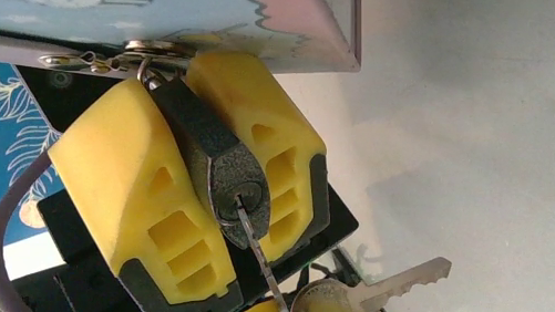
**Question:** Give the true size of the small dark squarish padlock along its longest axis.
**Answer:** 1.6 inches

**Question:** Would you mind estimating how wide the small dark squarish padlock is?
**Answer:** 0.5 inches

